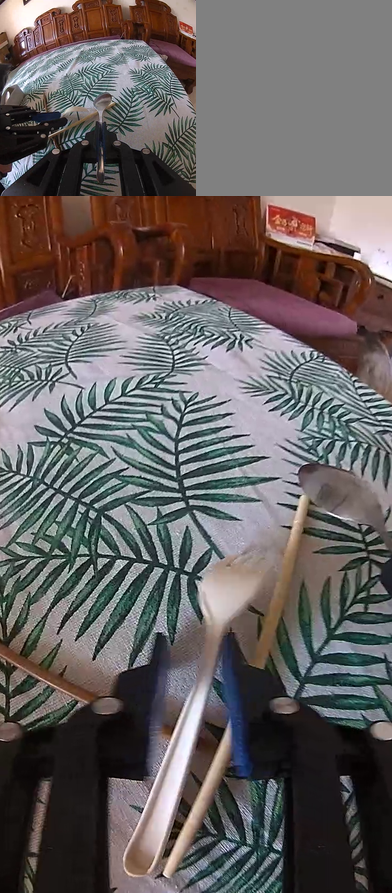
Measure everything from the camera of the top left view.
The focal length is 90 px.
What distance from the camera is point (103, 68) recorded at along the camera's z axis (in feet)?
0.91

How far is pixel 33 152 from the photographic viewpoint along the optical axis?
70 mm

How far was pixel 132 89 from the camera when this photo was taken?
7.97 inches

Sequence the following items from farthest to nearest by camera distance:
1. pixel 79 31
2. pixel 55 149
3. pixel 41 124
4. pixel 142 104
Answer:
1. pixel 79 31
2. pixel 142 104
3. pixel 41 124
4. pixel 55 149

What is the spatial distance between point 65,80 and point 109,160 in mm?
250

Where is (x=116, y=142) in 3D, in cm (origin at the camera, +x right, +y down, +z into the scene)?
(1.7, 4.1, 7.9)

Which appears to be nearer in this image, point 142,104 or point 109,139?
point 109,139

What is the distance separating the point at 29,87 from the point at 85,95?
0.836ft

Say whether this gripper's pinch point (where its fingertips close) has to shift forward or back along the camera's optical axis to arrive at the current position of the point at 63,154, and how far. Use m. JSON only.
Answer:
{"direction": "back", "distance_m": 0.060}

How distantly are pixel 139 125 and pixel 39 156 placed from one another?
0.20 metres

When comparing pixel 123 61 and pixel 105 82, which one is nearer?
pixel 105 82

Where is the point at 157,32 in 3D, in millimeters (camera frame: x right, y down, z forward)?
(737, -847, 779)

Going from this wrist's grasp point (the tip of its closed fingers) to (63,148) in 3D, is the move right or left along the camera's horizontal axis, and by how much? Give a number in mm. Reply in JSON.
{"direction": "left", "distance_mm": 66}

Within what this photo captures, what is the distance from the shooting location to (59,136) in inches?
6.06

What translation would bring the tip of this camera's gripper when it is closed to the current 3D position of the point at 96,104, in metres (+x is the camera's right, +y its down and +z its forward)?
(-0.007, -0.032, 0.014)

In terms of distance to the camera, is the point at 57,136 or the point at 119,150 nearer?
the point at 119,150

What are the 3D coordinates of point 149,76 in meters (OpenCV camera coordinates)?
(0.140, -0.059, 0.221)

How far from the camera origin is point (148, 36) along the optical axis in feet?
1.56

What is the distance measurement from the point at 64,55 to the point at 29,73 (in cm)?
22.9

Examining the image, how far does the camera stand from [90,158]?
0.213 feet

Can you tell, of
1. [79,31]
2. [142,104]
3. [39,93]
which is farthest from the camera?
[79,31]

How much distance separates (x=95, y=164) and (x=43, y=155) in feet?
0.34

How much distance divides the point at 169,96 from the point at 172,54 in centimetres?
62.6

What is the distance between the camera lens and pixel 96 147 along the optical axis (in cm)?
7.6

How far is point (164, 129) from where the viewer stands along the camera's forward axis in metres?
0.13

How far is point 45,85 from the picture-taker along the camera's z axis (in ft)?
0.90

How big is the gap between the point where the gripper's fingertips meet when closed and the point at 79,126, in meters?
0.05
